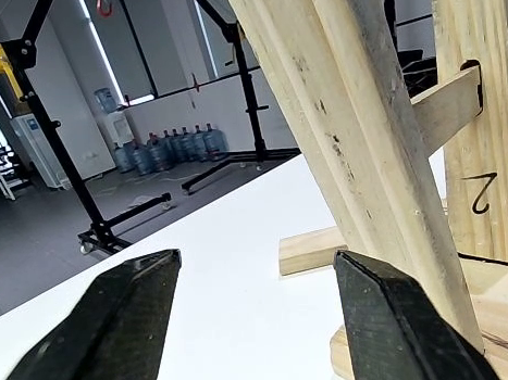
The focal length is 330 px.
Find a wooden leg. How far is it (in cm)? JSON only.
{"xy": [306, 4], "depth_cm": 9.3}
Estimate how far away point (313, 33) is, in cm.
9.6
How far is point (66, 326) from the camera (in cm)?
6.1
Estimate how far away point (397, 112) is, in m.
0.101
